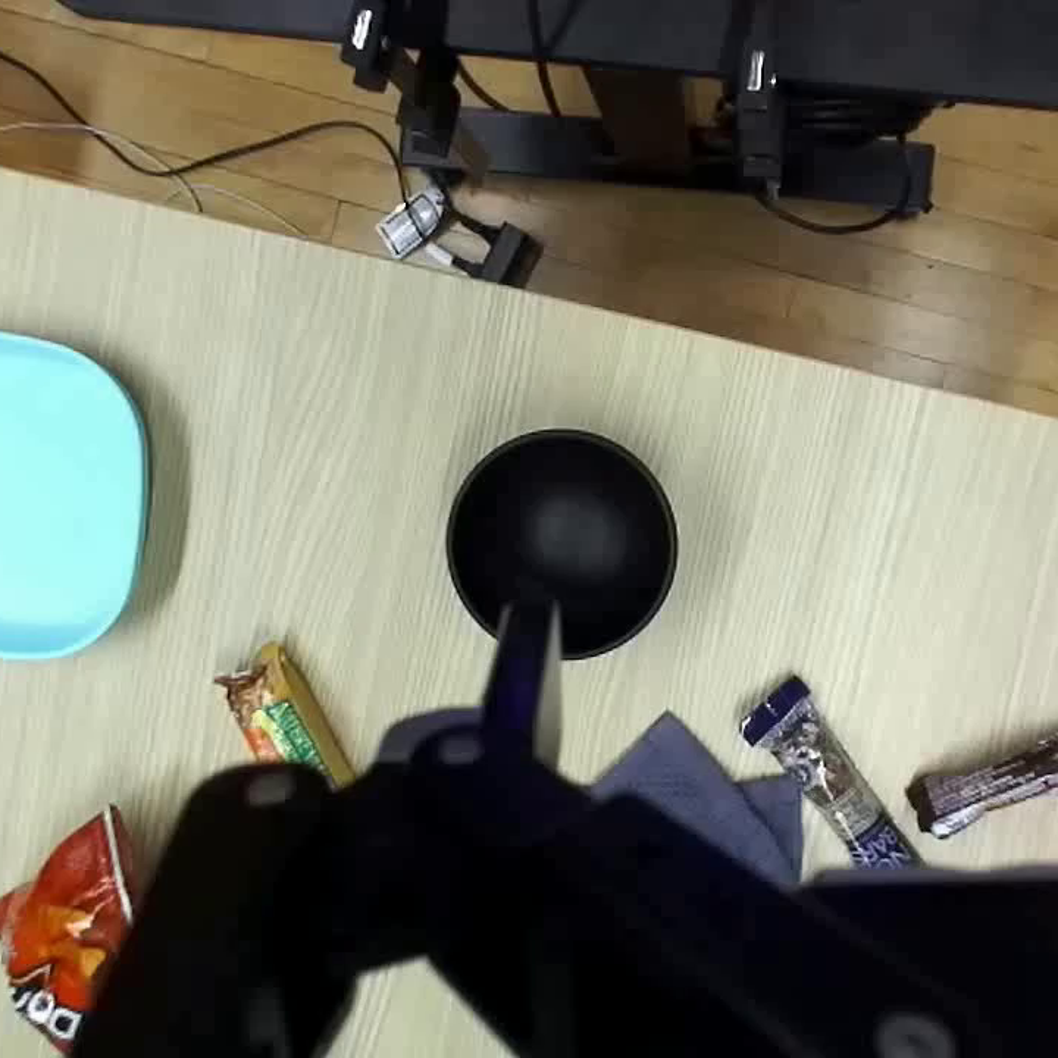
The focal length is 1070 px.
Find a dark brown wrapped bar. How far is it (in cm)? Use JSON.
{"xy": [1027, 773], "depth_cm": 59.7}
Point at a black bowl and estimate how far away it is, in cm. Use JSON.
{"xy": [563, 506], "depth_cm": 60.6}
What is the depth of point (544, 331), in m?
0.613
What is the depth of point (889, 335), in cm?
129.2
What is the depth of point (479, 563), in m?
0.588
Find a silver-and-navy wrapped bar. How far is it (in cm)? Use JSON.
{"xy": [836, 773], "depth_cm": 61.0}
